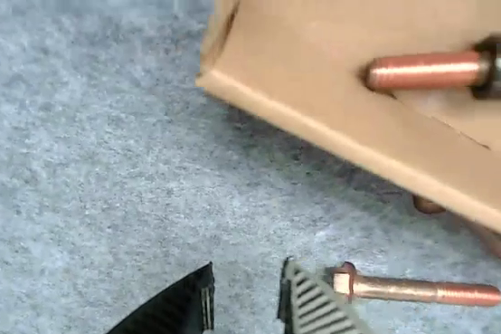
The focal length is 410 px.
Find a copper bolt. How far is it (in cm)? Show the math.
Position in the image: (350, 284)
Endpoints: (333, 277), (497, 305)
Apparent span = √((497 - 333)² + (305 - 277)²) = 166 px
Physical span ≈ 6.9 cm
Depth = focal length × physical span / apparent span = 410 × 6.9 / 166 = 17.0 cm
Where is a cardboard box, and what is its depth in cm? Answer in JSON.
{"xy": [281, 59], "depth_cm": 10.1}
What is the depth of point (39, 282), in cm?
20.2
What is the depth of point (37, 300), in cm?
21.1
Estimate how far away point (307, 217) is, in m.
0.162
